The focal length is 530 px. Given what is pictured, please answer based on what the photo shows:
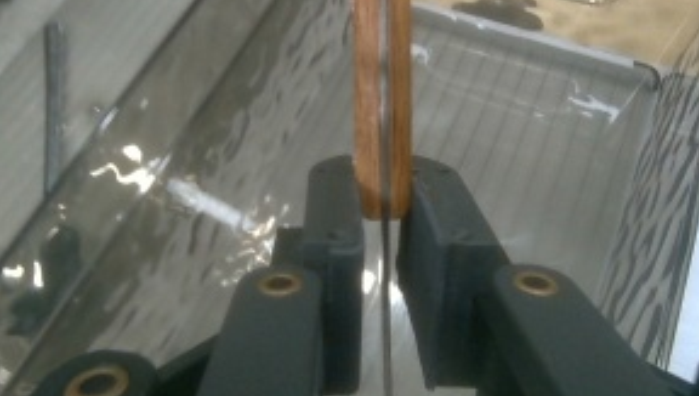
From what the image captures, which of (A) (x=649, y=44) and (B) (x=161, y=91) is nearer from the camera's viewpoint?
(B) (x=161, y=91)

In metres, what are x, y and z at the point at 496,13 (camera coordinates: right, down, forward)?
(0.074, -0.093, 0.262)

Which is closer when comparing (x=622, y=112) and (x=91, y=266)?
(x=91, y=266)

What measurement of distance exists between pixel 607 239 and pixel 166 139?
0.187 m

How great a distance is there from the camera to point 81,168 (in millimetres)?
176

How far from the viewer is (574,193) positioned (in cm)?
23.3

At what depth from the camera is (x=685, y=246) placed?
14.5 centimetres

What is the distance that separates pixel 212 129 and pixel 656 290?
14.9 centimetres

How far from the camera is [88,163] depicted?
178 mm

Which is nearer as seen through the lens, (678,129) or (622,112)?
(678,129)

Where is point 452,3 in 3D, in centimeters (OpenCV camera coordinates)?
(5.4, -10.1, 27.0)

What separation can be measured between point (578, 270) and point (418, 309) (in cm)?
15.7

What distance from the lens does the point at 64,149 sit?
26.7 centimetres

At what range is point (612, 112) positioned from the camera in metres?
0.247

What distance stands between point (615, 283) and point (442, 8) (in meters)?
0.160

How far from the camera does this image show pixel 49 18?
0.304 metres

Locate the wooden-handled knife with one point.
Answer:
(382, 30)

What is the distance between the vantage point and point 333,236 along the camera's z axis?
7.7 centimetres
